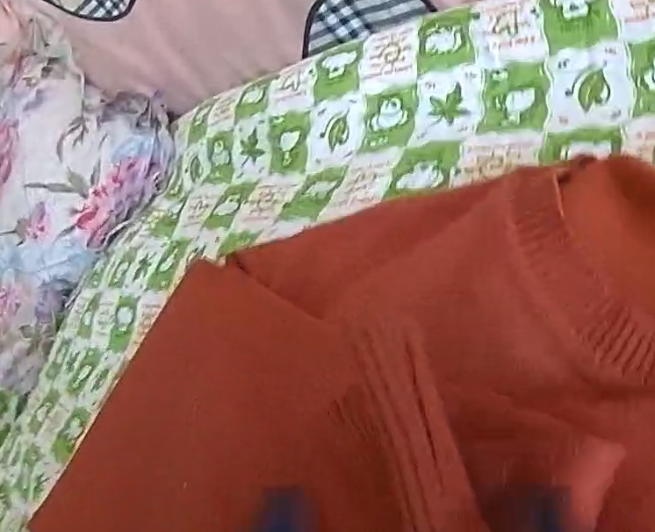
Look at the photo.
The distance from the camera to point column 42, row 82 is 51.5 cm.
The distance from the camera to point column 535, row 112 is 24.8 cm.
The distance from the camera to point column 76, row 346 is 45.1 cm.
